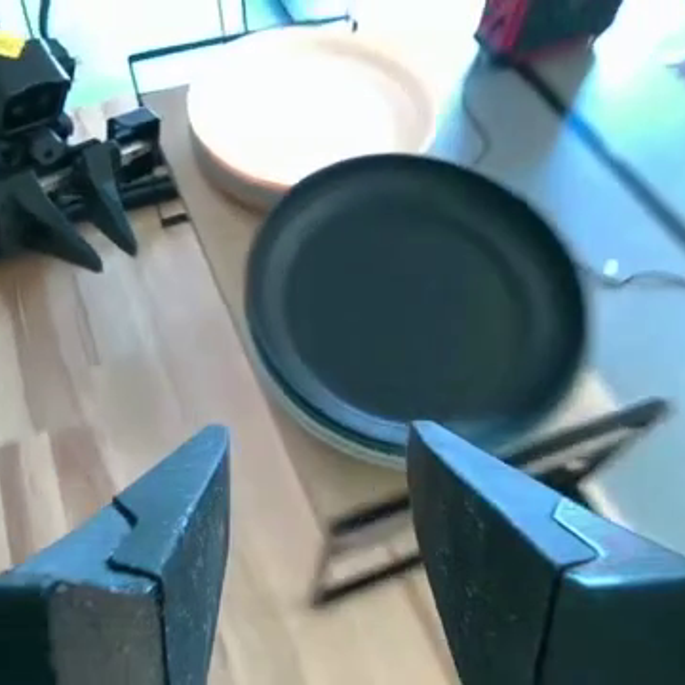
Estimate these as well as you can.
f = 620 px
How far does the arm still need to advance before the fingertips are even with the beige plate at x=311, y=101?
42.3 cm
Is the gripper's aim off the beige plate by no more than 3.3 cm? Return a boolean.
False
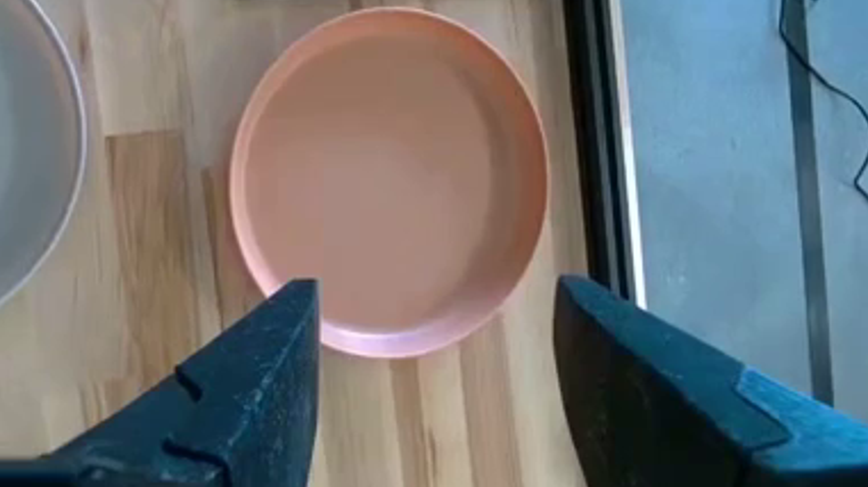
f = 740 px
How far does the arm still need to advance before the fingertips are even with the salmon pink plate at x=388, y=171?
29.4 cm
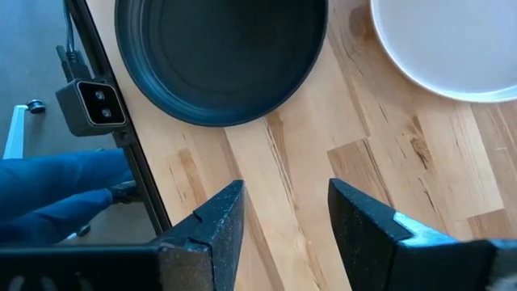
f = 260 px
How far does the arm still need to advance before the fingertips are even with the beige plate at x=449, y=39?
15.1 cm
